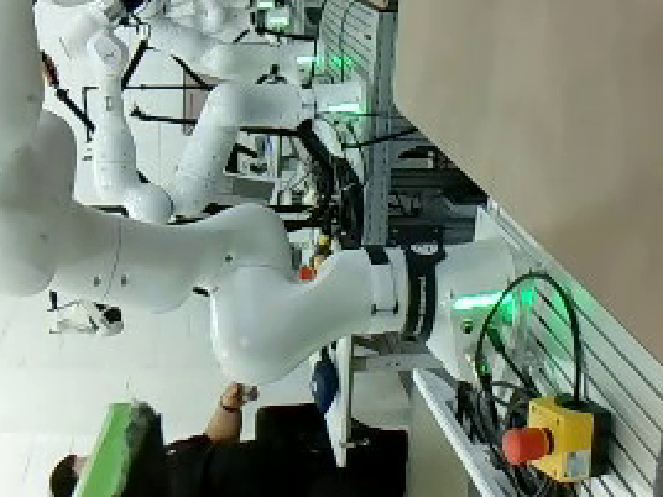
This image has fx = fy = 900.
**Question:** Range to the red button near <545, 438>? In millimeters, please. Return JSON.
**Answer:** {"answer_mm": 902}

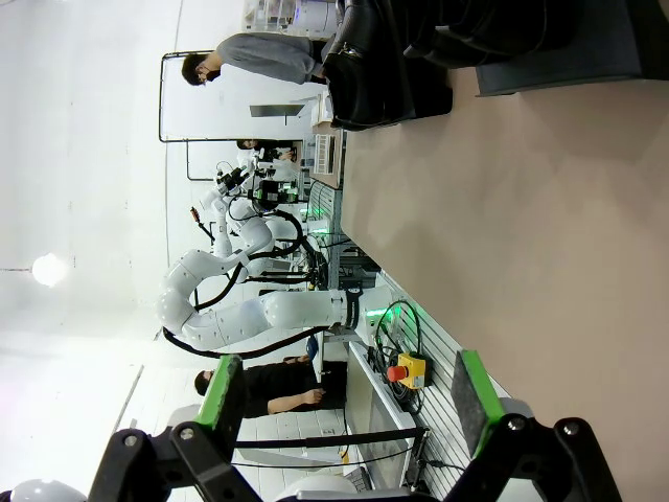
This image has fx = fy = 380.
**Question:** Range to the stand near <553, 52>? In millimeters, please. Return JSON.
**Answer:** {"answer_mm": 246}

